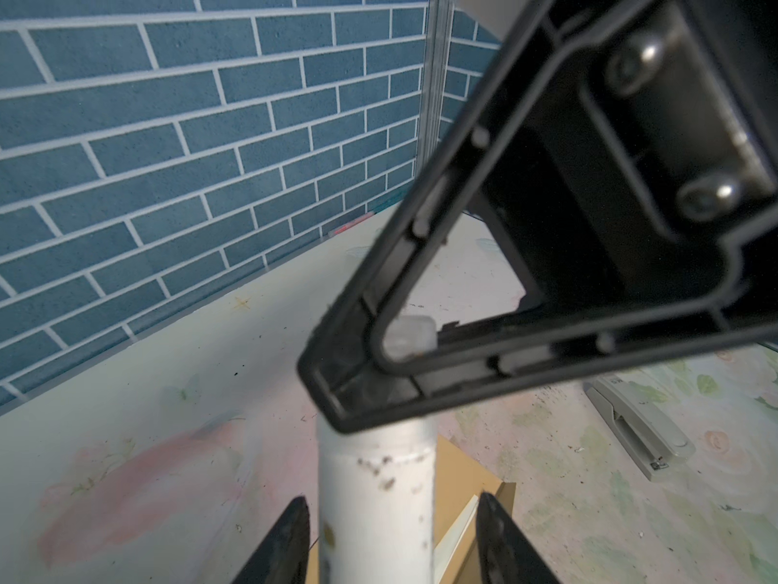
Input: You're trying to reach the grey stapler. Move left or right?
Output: Right.
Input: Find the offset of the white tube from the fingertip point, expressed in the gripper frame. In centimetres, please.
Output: 0.2 centimeters to the left, 2.8 centimeters up and 1.5 centimeters back to reach the white tube.
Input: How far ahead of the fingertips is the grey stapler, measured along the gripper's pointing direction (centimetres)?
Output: About 18.6 centimeters.
